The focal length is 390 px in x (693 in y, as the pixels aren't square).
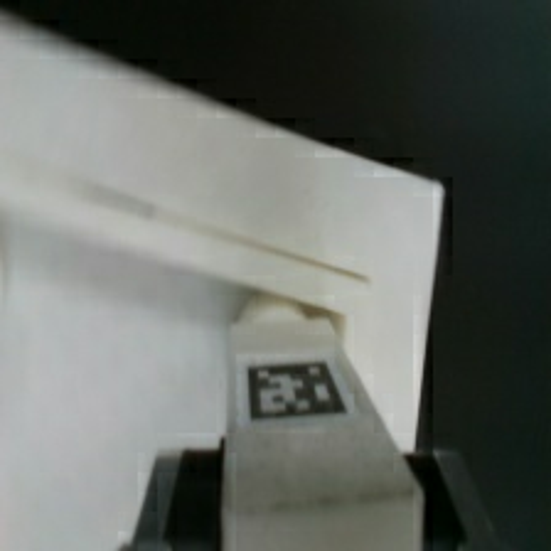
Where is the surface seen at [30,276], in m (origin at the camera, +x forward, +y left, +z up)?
(0.139, 0.089, -0.001)

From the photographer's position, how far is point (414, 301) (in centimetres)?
12.4

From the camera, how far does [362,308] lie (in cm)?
12.3

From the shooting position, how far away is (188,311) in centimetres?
14.4

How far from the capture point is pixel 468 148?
150 millimetres

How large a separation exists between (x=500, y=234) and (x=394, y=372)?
0.207 ft

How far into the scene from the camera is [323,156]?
0.119 metres

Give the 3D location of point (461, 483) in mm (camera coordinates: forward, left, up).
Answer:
(77, -36, -24)

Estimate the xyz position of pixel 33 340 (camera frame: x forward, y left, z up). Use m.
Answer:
(0.141, 0.089, -0.014)

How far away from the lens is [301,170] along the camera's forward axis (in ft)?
0.389

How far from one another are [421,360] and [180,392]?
8.6 centimetres

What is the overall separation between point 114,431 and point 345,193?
0.098 metres

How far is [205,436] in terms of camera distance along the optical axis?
0.148m

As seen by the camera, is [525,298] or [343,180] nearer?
[343,180]

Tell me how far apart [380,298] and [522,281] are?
0.073 meters

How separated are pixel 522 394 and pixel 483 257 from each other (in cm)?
3.7

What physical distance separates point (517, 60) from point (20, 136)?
172mm

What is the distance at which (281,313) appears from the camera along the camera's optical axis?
124mm

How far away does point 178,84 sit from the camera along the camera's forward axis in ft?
0.459

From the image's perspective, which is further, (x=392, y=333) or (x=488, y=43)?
(x=488, y=43)

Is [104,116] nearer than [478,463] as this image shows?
Yes
